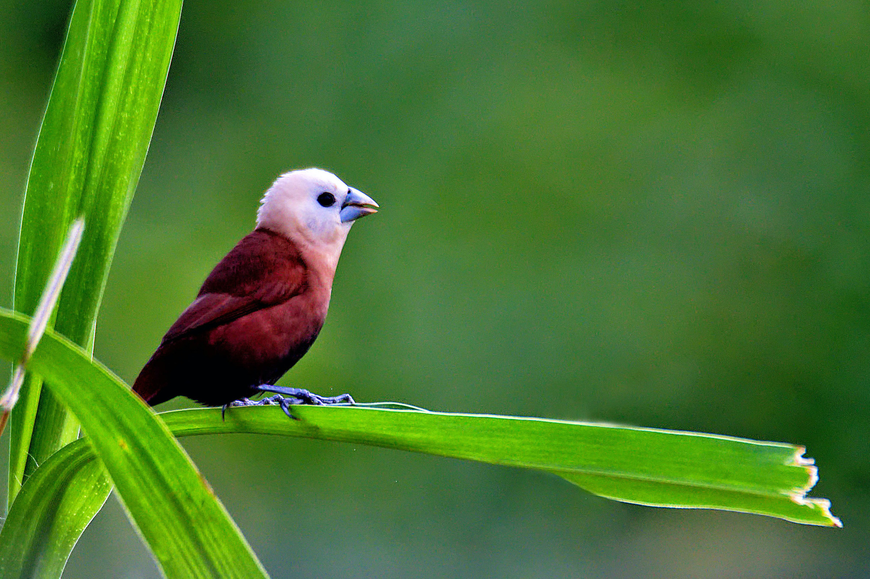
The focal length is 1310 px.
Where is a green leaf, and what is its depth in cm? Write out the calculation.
Pixel: (562, 453)
Edges: (165, 416), (828, 505)
Apparent span = √((828 − 165)² + (505 − 416)²) = 669 px
True span ≈ 17.4 cm
Depth = focal length × true span / apparent span = 1310 × 17.4 / 669 = 34.1 cm
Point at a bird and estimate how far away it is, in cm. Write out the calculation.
Pixel: (260, 301)
Edges: (192, 399), (342, 181)
Apparent span = √((342 − 192)² + (399 − 181)²) = 265 px
True span ≈ 8.7 cm
Depth = focal length × true span / apparent span = 1310 × 8.7 / 265 = 43.0 cm
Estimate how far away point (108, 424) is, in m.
0.320
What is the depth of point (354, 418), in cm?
35.2
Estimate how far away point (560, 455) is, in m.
0.343
